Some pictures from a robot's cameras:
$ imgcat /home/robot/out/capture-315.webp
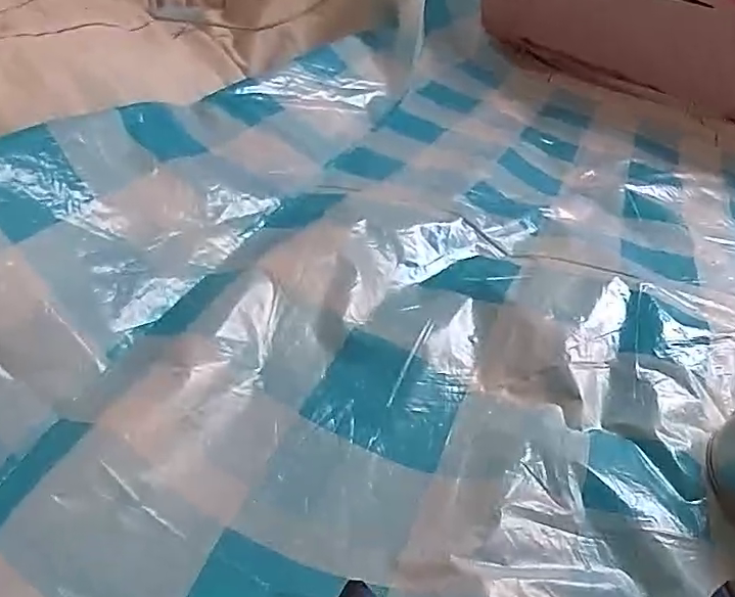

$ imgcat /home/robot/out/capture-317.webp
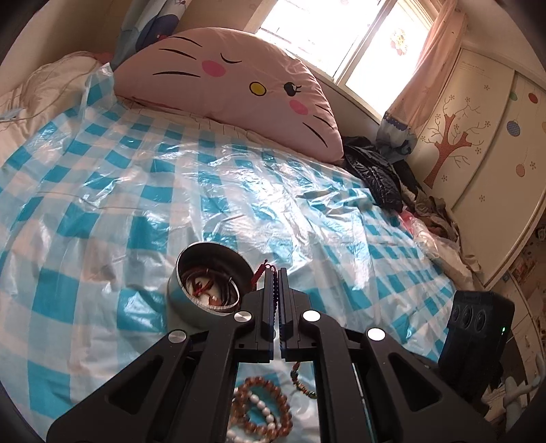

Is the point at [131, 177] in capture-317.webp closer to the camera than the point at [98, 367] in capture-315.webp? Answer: No
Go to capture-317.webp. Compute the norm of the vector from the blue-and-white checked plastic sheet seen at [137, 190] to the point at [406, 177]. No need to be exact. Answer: 1.50 meters
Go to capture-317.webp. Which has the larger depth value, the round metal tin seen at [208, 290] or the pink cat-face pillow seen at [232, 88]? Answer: The pink cat-face pillow
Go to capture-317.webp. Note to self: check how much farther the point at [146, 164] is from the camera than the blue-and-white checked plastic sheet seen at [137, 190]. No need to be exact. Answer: 0.09 meters
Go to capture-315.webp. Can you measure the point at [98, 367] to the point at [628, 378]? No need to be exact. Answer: 0.23 meters
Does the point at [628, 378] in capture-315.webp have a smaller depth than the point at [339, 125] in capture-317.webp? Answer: Yes
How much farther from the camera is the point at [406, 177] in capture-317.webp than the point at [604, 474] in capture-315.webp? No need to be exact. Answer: 1.00 meters
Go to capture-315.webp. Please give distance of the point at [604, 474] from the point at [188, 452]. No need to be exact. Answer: 0.15 meters
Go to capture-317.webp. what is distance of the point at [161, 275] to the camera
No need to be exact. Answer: 0.22 meters
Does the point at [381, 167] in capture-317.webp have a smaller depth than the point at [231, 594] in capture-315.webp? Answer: No
